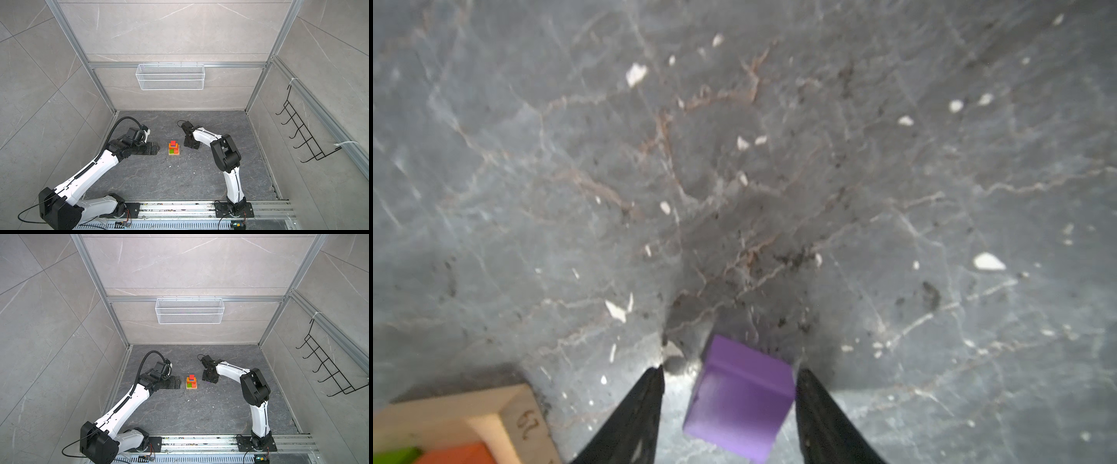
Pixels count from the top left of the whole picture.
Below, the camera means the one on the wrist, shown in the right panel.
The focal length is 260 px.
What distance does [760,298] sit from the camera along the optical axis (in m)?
0.091

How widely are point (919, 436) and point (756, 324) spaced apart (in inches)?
2.95

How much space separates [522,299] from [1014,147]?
0.558 ft

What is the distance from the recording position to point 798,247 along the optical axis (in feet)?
0.282

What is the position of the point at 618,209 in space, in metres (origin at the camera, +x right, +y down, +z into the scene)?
(-0.038, -0.007, 0.089)

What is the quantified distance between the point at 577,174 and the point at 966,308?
0.136 m

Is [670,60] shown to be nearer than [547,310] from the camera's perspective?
Yes

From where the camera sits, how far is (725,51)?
75 millimetres

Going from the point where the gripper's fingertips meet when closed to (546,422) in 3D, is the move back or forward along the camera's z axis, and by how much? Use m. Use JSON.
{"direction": "forward", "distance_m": 0.018}

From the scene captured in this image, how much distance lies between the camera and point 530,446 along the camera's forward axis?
104 mm

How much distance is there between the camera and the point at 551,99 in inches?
3.25

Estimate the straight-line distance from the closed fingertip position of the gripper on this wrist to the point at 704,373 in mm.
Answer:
16

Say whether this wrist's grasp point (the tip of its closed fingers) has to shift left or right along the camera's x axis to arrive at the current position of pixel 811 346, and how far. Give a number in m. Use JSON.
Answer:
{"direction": "right", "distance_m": 0.031}

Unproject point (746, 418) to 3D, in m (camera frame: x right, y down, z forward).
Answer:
(0.005, 0.056, 0.083)

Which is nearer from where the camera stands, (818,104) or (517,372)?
(818,104)

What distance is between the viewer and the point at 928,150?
77 millimetres

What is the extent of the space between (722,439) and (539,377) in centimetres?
8.0

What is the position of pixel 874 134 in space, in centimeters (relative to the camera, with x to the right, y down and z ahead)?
(4.3, -2.7, 7.7)

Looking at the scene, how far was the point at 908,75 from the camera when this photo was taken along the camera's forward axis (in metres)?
0.073

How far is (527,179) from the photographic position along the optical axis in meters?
0.089

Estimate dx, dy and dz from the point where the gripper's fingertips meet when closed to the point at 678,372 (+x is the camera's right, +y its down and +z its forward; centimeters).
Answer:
(-1.8, 0.0, 0.6)

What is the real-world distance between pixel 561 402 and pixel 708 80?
0.131m

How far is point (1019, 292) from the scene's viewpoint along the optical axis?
0.083 meters

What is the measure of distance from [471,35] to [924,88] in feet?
0.448
